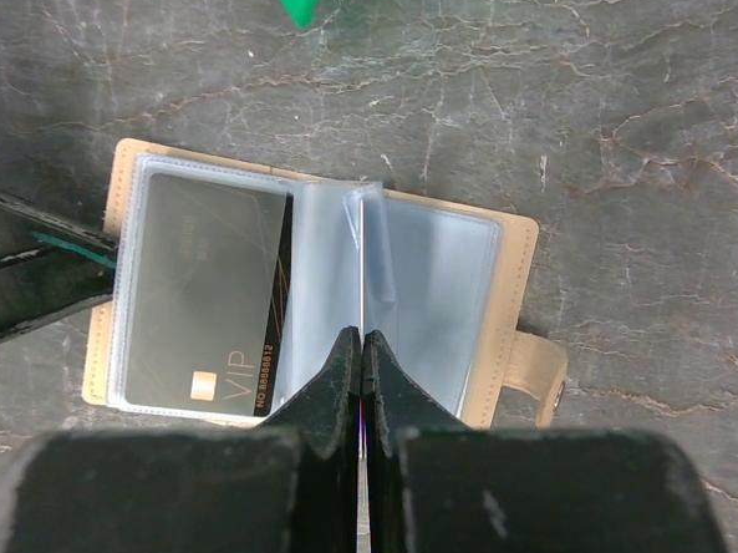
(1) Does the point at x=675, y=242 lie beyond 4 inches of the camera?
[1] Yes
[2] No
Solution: [1] Yes
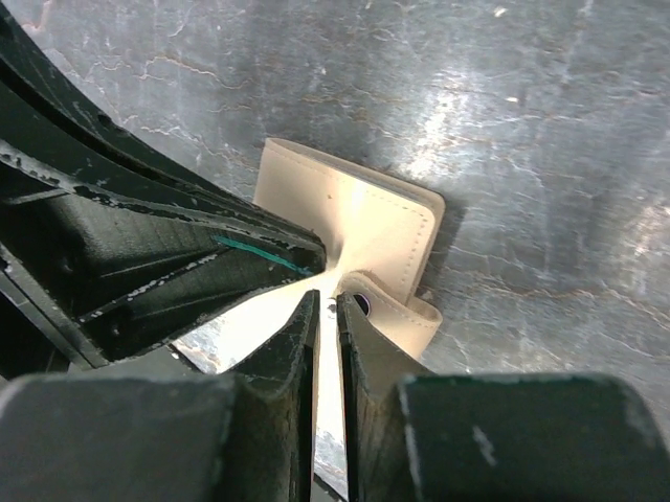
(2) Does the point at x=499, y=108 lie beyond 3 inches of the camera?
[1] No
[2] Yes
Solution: [2] Yes
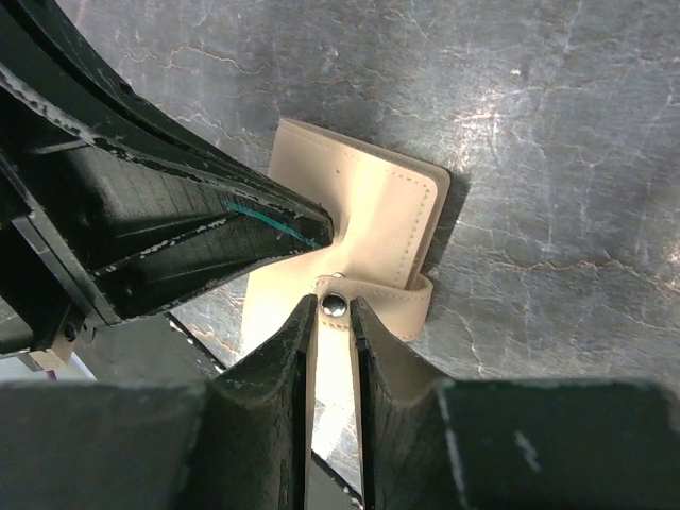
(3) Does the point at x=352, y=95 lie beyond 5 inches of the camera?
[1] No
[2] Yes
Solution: [2] Yes
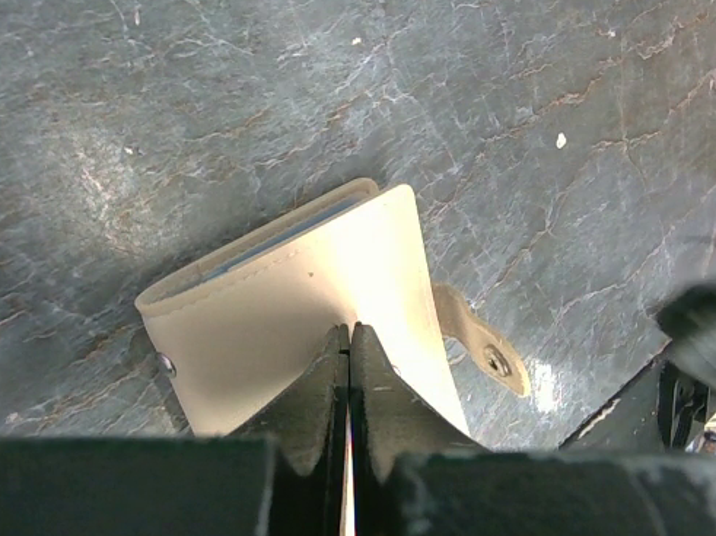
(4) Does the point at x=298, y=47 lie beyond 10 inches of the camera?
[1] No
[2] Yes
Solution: [1] No
